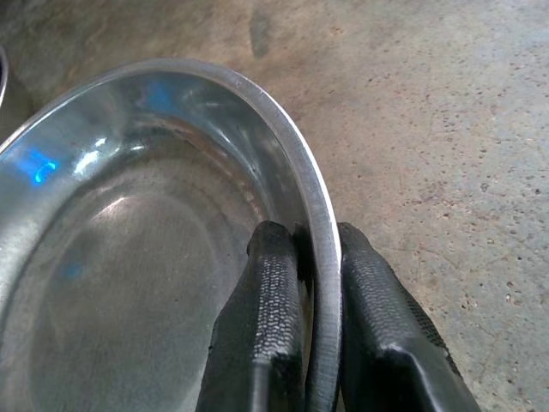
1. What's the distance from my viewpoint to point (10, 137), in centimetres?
16.0 centimetres
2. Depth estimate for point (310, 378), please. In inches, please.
2.6 inches
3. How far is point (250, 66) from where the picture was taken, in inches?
6.4 inches
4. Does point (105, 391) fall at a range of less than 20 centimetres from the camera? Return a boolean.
True
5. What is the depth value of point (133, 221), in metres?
0.152 metres
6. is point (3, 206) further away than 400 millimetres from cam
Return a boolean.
False
